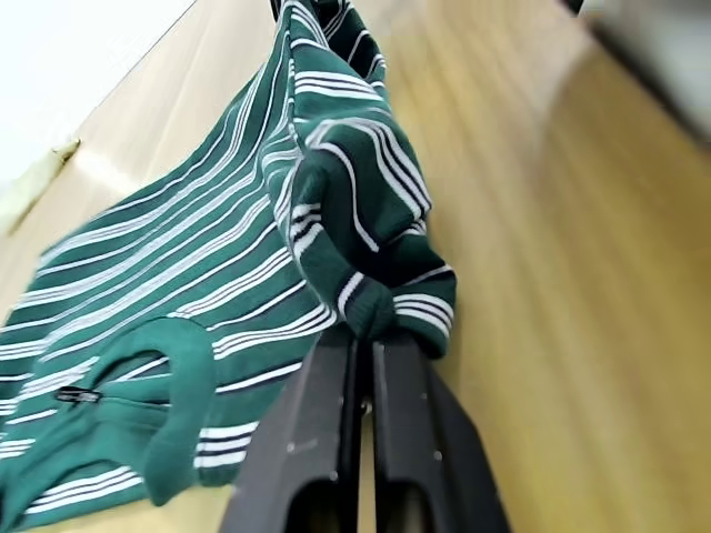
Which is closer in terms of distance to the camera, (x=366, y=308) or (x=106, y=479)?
(x=366, y=308)

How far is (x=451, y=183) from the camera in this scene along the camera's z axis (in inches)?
6.11

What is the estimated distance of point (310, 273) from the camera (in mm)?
92

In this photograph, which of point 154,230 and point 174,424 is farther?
point 154,230

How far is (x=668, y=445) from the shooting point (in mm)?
87

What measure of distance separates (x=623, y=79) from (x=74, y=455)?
29.4 cm

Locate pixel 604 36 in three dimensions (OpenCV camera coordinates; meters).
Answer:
(0.114, -0.116, 0.154)

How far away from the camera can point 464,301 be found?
0.128 meters

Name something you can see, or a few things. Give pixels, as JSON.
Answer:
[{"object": "wall", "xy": [67, 67]}]

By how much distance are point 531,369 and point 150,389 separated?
0.514ft

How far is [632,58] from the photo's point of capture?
14.3 cm

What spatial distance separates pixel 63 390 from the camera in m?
0.183

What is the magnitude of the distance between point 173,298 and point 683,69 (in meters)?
0.255

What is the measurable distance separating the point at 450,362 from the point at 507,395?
0.82 inches

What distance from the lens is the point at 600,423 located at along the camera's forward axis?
9.6 centimetres

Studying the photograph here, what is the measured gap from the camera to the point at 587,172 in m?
0.129

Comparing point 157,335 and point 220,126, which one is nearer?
point 157,335

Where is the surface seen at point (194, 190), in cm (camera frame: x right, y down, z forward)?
(-12.5, -7.3, 25.6)
